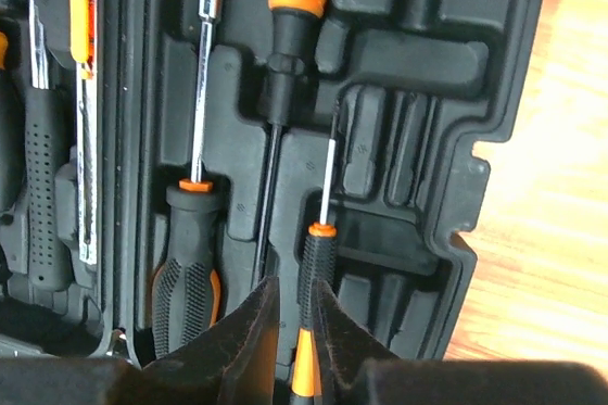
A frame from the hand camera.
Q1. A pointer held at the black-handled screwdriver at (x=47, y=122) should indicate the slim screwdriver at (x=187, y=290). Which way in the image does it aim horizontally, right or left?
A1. Right.

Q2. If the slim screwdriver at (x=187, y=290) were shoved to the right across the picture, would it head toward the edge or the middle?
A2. The middle.

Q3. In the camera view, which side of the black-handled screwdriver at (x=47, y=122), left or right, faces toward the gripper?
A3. Right.

